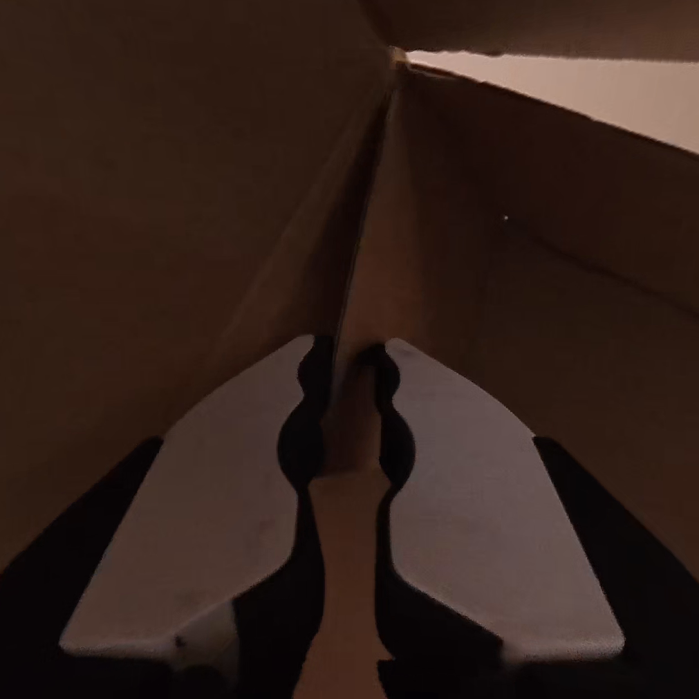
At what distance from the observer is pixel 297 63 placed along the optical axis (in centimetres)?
10.4

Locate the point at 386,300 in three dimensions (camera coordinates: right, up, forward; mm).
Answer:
(10, 12, 146)

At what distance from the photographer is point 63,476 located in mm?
97

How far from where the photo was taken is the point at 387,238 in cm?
14.0

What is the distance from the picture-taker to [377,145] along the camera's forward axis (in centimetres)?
13.1

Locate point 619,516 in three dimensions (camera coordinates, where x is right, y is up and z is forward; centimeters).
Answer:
(3.9, -2.4, 7.8)

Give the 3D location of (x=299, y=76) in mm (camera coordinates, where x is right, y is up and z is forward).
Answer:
(-9, 49, 105)

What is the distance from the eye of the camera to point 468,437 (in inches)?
3.70

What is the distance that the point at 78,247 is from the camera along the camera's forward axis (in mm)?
84

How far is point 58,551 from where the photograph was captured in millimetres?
74

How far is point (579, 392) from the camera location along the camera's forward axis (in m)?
0.191

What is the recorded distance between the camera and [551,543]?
0.074 meters
